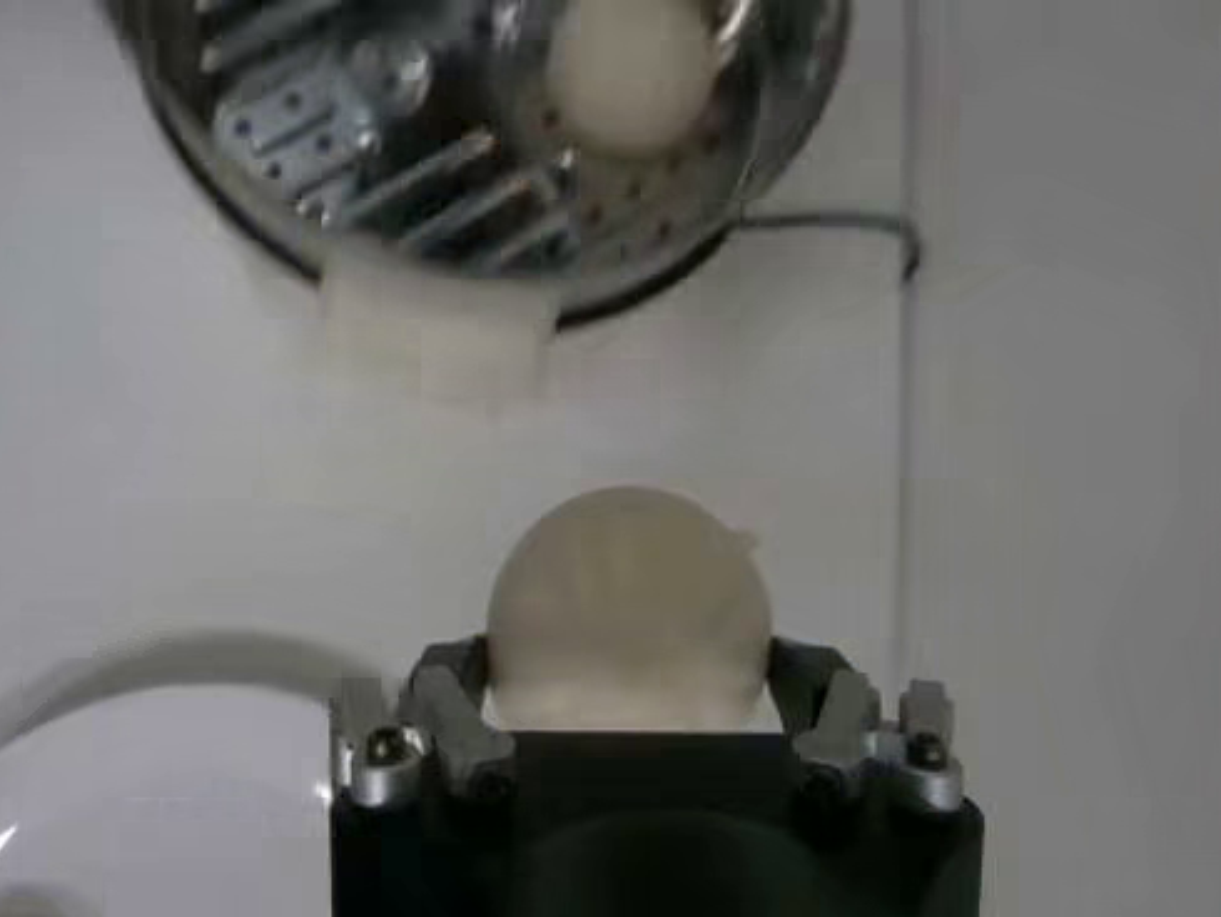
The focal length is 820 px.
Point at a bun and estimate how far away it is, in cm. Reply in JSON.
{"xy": [626, 609], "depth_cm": 22.2}
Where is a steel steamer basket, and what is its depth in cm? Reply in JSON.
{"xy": [489, 113], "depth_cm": 36.8}
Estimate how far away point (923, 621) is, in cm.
51.8
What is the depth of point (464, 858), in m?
0.131
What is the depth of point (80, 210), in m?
0.461
